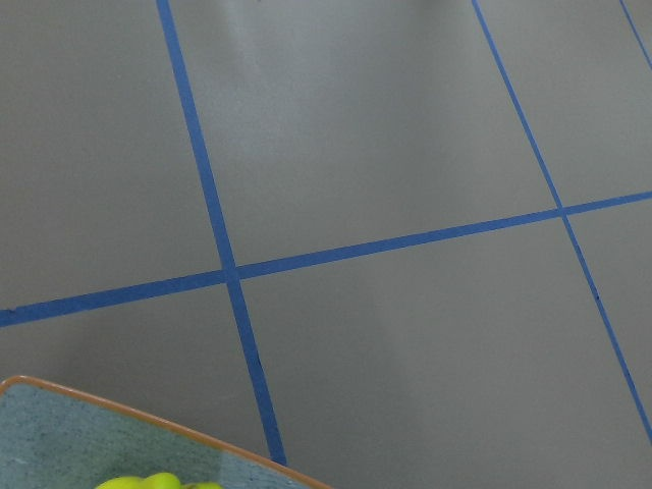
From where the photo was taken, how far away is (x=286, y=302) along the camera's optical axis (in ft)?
1.17

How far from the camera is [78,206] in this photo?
311 mm

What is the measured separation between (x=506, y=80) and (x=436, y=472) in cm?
45.2

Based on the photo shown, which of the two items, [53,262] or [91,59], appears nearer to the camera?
[53,262]

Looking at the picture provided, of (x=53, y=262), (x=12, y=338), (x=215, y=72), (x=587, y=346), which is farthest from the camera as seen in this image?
(x=587, y=346)

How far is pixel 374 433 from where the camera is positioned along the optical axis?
14.09 inches

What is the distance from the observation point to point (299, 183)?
1.293 feet

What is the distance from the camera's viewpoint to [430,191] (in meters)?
0.46

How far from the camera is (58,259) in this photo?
29.6 centimetres

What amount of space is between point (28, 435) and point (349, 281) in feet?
0.79

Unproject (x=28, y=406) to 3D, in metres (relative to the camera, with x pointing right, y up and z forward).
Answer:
(-0.137, -0.074, 0.216)

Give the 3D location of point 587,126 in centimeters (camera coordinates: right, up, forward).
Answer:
(34.9, 16.0, 63.0)

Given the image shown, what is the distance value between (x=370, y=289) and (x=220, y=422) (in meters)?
0.16

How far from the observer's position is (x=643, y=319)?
557mm

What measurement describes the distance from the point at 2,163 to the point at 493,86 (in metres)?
0.50

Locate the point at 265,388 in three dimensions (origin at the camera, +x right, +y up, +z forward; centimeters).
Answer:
(-4.2, -10.0, 33.1)

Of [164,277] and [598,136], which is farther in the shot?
[598,136]

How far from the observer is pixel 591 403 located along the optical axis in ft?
1.55

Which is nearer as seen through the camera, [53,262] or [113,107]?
[53,262]

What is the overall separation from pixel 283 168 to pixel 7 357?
0.23 metres

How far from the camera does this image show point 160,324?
312mm

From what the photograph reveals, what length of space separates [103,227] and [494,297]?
348 mm

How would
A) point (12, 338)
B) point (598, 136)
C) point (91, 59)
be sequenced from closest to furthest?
point (12, 338) → point (91, 59) → point (598, 136)
